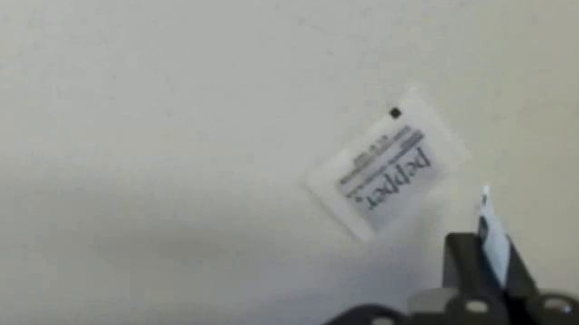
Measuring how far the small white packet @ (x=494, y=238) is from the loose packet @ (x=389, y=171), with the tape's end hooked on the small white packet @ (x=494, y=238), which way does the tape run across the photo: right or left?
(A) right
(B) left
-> B
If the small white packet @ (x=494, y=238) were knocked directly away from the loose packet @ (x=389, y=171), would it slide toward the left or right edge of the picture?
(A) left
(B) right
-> B
